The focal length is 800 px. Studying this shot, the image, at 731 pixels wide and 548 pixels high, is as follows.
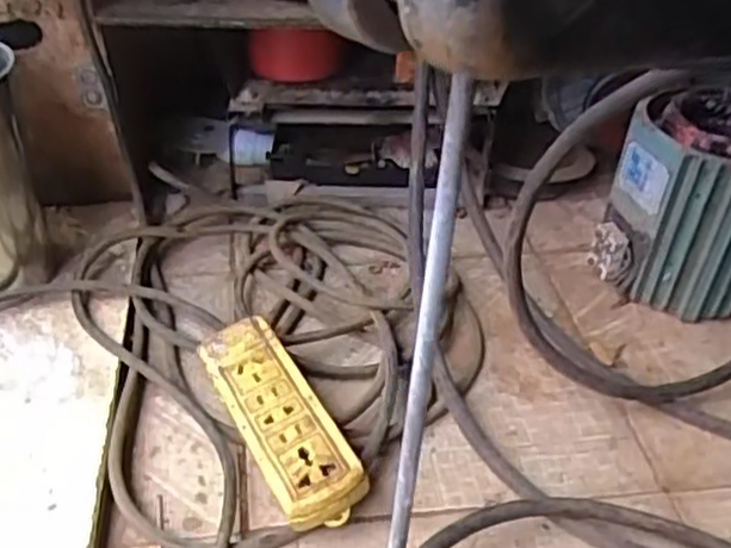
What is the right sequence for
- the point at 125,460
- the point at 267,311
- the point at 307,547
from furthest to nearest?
the point at 267,311, the point at 125,460, the point at 307,547

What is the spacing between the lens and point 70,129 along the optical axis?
0.81 meters

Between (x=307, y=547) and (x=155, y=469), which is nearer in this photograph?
(x=307, y=547)

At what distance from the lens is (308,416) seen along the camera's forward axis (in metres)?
0.57

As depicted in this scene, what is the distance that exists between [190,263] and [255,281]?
3.05 inches

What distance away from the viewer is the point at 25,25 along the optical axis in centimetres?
74.4

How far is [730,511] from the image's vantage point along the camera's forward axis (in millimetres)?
579

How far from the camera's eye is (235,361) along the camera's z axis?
0.62 metres

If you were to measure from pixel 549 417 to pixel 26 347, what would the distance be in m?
0.43

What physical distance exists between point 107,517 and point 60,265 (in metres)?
0.31

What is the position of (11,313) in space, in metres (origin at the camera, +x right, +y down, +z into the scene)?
(-0.319, 0.036, 0.703)

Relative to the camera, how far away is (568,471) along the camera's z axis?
1.974ft

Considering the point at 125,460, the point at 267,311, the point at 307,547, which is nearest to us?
the point at 307,547

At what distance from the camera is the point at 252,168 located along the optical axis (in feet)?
3.21

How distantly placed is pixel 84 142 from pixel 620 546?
634mm

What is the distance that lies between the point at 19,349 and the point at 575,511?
455 millimetres

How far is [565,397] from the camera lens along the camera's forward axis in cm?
66.8

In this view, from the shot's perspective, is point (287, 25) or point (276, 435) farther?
point (287, 25)

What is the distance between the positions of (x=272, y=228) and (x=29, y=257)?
0.774 ft

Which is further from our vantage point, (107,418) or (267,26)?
(267,26)

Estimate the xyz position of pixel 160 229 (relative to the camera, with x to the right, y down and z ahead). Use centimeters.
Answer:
(-20.5, -4.4, 78.7)

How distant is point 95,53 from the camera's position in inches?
29.90

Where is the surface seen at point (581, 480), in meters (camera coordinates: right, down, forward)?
(0.160, 0.154, 0.593)
